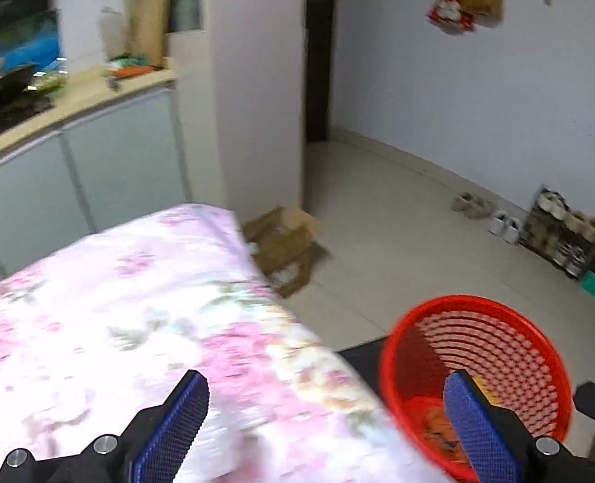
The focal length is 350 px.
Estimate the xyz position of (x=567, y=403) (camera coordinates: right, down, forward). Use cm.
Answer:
(25.9, 14.7, 22.8)

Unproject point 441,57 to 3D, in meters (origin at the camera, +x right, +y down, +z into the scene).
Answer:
(0.769, -1.058, 1.613)

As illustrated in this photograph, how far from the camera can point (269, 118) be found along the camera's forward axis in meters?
1.009

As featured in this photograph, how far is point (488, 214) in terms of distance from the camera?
5.404ft

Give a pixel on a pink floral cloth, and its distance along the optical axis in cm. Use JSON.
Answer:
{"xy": [101, 340], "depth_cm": 28.0}

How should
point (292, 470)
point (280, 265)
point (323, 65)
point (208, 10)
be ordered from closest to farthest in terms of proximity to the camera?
point (292, 470) < point (208, 10) < point (280, 265) < point (323, 65)

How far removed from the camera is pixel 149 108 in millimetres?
982

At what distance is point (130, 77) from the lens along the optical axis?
3.055 ft

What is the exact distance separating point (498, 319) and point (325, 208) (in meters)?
1.400

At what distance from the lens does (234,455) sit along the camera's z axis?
204mm

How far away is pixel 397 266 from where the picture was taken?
53.94 inches

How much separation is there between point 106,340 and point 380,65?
2.153 meters

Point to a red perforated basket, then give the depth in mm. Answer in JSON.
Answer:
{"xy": [521, 345], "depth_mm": 315}

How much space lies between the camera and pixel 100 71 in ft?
3.896

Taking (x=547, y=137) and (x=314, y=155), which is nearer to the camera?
(x=547, y=137)

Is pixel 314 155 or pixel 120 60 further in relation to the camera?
pixel 314 155

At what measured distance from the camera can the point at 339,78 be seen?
219.5cm

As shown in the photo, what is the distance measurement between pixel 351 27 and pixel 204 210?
2.023m

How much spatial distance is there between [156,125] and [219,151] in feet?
0.929
